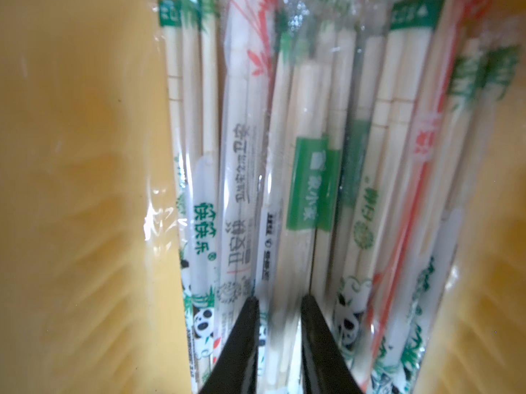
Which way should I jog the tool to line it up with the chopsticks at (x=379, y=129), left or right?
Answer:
right
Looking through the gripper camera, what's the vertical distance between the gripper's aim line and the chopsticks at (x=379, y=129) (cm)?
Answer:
6.8 up
